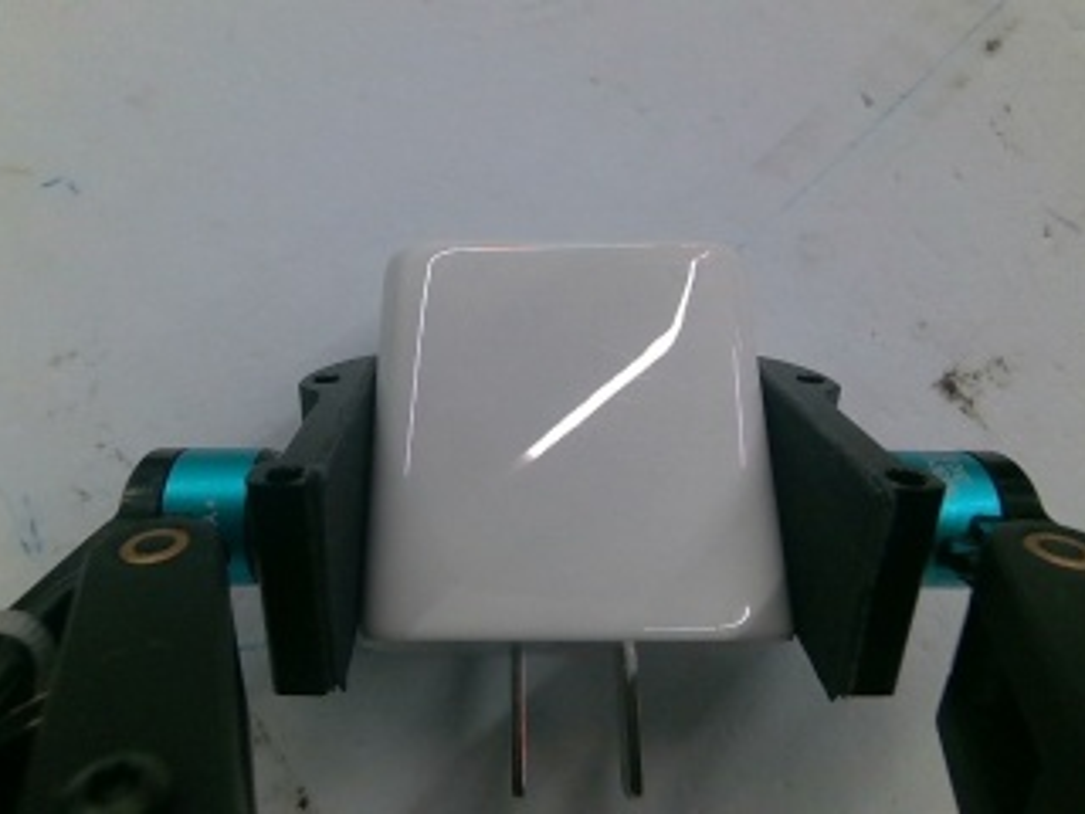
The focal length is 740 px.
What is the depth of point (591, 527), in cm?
7.3
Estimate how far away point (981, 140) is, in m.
0.13
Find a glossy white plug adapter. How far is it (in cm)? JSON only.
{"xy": [578, 527], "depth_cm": 7.3}
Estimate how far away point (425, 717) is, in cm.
9.9
